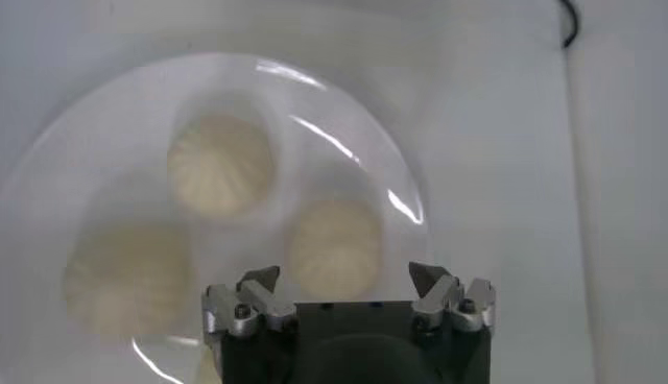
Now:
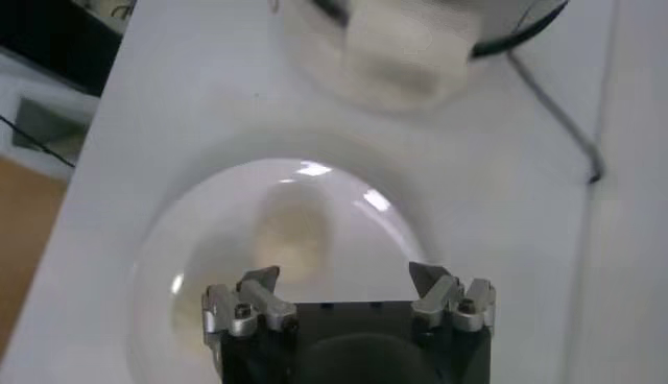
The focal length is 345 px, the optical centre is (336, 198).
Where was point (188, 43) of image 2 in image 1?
out of view
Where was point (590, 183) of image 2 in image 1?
[566, 45]
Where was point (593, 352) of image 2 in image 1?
[609, 228]
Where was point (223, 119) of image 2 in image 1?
[103, 27]
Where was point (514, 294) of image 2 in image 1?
[511, 181]
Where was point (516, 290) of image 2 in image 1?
[512, 176]
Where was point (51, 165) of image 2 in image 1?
out of view
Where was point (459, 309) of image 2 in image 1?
on the gripper
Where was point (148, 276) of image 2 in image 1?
[25, 241]
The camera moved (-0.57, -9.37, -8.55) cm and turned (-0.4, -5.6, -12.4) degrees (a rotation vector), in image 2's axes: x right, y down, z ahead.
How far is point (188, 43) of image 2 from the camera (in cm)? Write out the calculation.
Match in image 1: out of view, so can't triangulate
Depth ~ 39.4 cm
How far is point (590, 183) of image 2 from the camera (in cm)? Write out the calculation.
Match in image 1: (566, 45)
Lens distortion: small
Corrected for the turn = (566, 45) rotated by (0.4, 5.6, 12.4) degrees = (650, 91)
Parallax in y = 91 - 183 = -92 px
Pixels from centre = 91 - 198 = -107 px
Depth = (focal length * move down - pixels from centre * move ahead) / parallax = (345 * (-9.37) - (-107) * (-8.55)) / (-92) = (-3232.65 - 914.85) / (-92) = -4147.5 / (-92) = 45.1 cm
